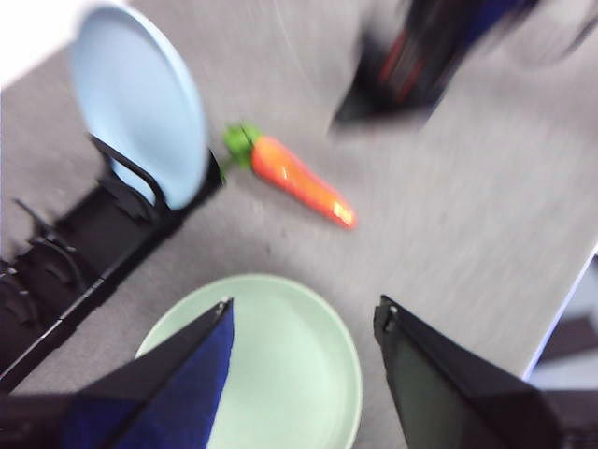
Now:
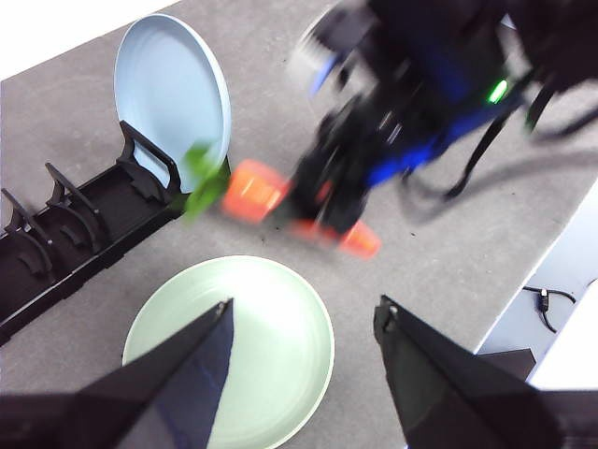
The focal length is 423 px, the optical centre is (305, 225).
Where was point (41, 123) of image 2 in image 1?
[19, 148]
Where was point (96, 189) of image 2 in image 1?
[80, 216]
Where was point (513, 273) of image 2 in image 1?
[571, 255]
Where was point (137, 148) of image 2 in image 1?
[116, 163]
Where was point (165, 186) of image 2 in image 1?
[152, 202]
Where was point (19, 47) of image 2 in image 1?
out of view
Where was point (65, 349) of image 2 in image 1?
hidden
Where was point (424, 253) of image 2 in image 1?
[459, 241]
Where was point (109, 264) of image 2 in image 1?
[101, 301]
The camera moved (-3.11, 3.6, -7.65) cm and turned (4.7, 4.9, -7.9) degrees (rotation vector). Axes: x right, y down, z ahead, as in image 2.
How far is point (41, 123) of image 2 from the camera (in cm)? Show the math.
Same point in image 1: (19, 148)
Lens distortion: small
With the camera's turn undone = (19, 148) rotated by (-4.7, -4.9, 7.9) degrees = (-20, 137)
Shift in x = -20 - 41 = -61 px
Pixels from centre = -20 - 305 = -325 px
Depth = (focal length * move right - pixels from centre * move ahead) / shift = (423 * (-3.11) - (-325) * (-7.65)) / (-61) = (-1315.53 - 2486.25) / (-61) = -3801.78 / (-61) = 62.3 cm
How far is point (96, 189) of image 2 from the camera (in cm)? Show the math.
Same point in image 1: (80, 216)
Lens distortion: small
With the camera's turn undone = (80, 216) rotated by (-4.7, -4.9, 7.9) degrees = (33, 216)
Shift in x = 33 - 96 = -63 px
Pixels from centre = 33 - 305 = -272 px
Depth = (focal length * move right - pixels from centre * move ahead) / shift = (423 * (-3.11) - (-272) * (-7.65)) / (-63) = (-1315.53 - 2080.8) / (-63) = -3396.33 / (-63) = 53.9 cm
